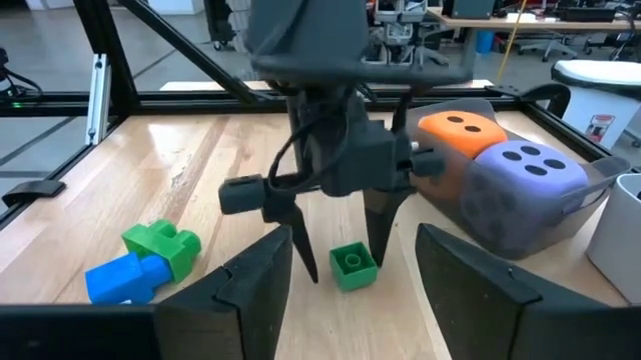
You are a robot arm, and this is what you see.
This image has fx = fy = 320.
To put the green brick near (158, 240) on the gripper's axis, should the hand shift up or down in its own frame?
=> down
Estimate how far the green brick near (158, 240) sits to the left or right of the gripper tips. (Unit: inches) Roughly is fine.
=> left: 6 in
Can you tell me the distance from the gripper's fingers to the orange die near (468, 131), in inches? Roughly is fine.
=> 11 in
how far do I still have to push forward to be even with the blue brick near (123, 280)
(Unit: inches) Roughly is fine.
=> 4 in
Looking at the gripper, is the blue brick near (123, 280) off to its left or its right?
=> left
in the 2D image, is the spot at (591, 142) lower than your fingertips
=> no
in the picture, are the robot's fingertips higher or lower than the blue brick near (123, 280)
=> higher
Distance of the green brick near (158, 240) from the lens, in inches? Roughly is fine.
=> 11 in
